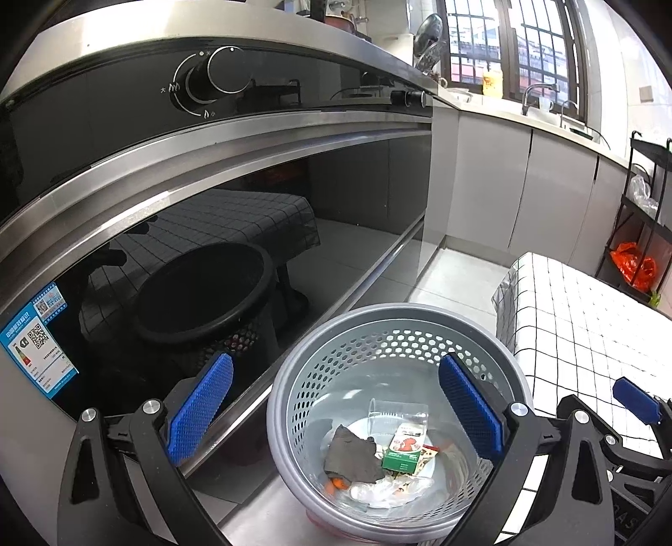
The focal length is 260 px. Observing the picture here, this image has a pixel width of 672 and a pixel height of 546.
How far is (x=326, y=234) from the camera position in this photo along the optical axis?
1.163 ft

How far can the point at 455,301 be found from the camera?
97.7cm

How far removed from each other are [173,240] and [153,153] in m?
0.074

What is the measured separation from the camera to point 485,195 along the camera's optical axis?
103.5 cm

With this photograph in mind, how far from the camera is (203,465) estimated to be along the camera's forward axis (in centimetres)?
24.1

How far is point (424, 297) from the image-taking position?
1008 millimetres

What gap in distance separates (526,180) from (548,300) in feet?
2.891

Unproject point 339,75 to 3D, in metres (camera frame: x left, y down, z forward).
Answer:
(-0.005, -0.264, 0.252)

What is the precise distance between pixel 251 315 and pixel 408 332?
7.82 inches

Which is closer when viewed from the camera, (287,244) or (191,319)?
(191,319)

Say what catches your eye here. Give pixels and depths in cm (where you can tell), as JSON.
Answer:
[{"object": "thin clear plastic wrapper", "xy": [386, 489]}, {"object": "crumpled dark grey rag", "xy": [350, 453], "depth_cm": 33.1}, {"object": "clear plastic cup", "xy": [388, 413]}]

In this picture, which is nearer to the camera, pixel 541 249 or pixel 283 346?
pixel 283 346

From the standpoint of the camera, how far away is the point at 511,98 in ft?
3.421

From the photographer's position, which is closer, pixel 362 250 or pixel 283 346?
pixel 283 346

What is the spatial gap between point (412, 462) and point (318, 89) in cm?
50.3

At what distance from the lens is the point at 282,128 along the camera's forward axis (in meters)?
0.215

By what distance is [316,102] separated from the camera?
0.244 meters

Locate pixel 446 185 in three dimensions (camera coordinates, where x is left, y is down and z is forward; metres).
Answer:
(-0.461, -0.402, 0.954)
